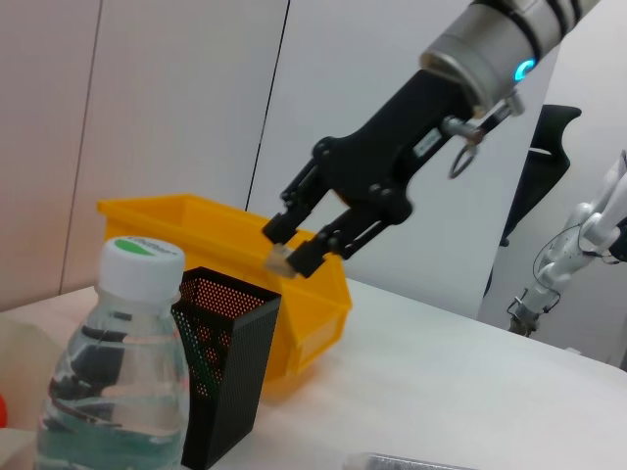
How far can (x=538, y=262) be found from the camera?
2049mm

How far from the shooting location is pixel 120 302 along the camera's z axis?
0.734 ft

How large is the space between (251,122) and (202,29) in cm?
20.6

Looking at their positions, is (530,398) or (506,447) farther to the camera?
(530,398)

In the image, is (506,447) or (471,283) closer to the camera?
(506,447)

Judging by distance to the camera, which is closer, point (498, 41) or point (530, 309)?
point (498, 41)

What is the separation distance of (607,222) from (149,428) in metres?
1.839

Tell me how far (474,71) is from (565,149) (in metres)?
2.258

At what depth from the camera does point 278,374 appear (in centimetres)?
49.2

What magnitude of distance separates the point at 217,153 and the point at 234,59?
129mm

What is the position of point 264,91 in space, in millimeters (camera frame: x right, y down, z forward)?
(-66, -223, 912)

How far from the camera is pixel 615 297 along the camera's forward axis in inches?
90.46

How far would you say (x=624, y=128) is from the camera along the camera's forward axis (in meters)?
2.307

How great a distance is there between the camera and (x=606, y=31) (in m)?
2.271

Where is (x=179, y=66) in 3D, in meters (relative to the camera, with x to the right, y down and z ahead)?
(-0.148, -0.200, 0.698)

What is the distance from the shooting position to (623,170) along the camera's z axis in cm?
197.6

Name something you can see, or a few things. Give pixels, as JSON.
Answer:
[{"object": "small pale eraser", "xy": [281, 258]}]

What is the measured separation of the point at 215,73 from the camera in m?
0.772
